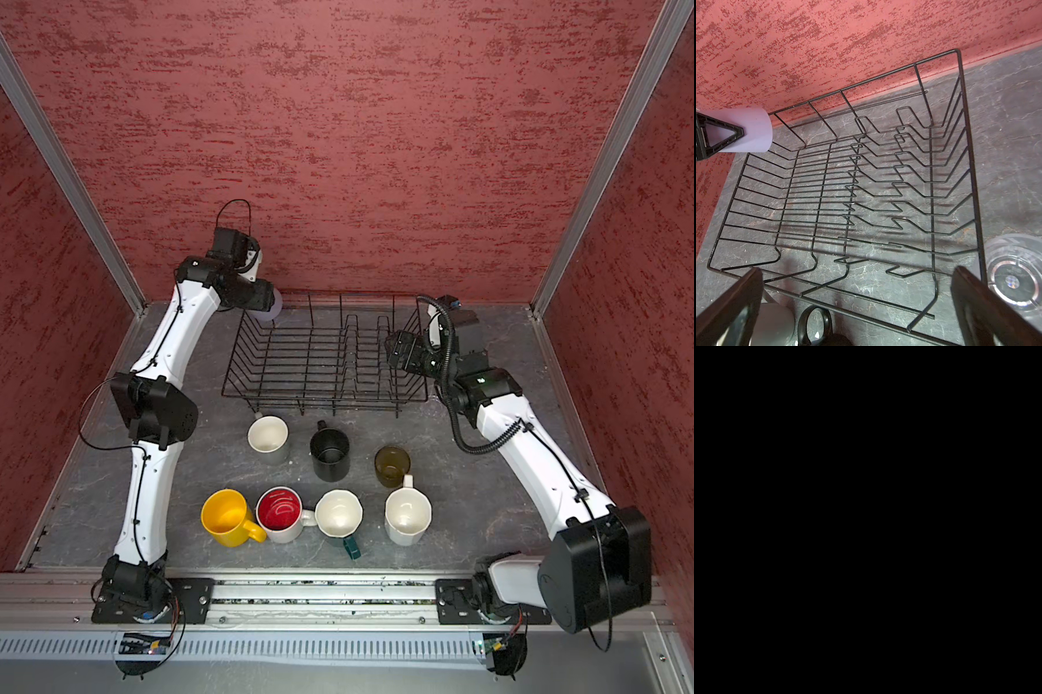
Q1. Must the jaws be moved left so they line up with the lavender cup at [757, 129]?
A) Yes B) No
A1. A

